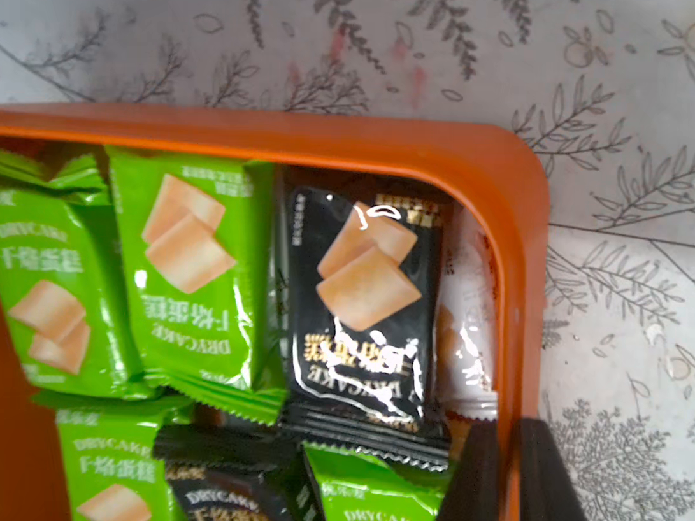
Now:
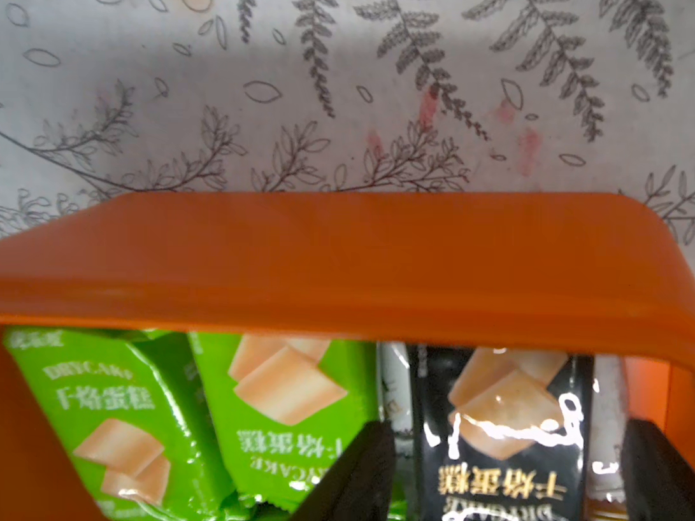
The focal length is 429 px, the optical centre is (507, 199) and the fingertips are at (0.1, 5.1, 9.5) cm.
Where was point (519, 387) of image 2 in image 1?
[376, 262]
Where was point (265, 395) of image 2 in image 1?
[170, 261]
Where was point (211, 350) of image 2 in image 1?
[129, 212]
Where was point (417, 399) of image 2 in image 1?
[291, 266]
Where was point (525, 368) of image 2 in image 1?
[381, 246]
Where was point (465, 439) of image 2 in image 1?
[329, 308]
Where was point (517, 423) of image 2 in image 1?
[373, 296]
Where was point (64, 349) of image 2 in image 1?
[13, 209]
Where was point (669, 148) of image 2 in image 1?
[530, 88]
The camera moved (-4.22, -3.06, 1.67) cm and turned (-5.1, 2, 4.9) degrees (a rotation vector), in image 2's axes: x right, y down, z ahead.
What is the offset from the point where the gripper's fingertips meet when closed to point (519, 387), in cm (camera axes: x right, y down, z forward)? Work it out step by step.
In image 1: (376, 262)
Lens distortion: small
With the camera's turn undone = (376, 262) rotated by (5.1, -2, -4.9) degrees = (365, 235)
Disparity in x = 365 - 519 = -154 px
Pixels from centre = 365 - 507 = -142 px
Depth = (focal length * move right - pixels from centre * move ahead) / disparity = (429 * (-4.22) - (-142) * 1.67) / (-154) = (-1810.38 - (-237.14)) / (-154) = -1573.24 / (-154) = 10.2 cm
Right of the camera ~ 0.3 cm
Down from the camera ~ 4.2 cm
From the fingertips = (right, down, depth) - fingertips = (0.3, 4.2, 10.2) - (0.1, 5.1, 9.5) = (0.2, -0.9, 0.7) cm
If I closed now, would that point be between the fingertips? maybe
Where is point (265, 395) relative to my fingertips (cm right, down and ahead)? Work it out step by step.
In image 1: (170, 261)
Lens distortion: small
With the camera's turn undone = (170, 261) rotated by (5.1, -2, -4.9) degrees = (154, 253)
Disparity in y = 253 - 395 = -142 px
Pixels from centre = 253 - 199 = 54 px
Depth = (focal length * move down - pixels from centre * move ahead) / disparity = (429 * (-3.06) - 54 * 1.67) / (-142) = (-1312.74 - 90.18) / (-142) = -1402.92 / (-142) = 9.9 cm
Right of the camera ~ -5.6 cm
Down from the camera ~ 4.2 cm
From the fingertips = (right, down, depth) - fingertips = (-5.6, 4.2, 9.9) - (0.1, 5.1, 9.5) = (-5.7, -0.9, 0.4) cm
If I closed now, would that point be between the fingertips? no
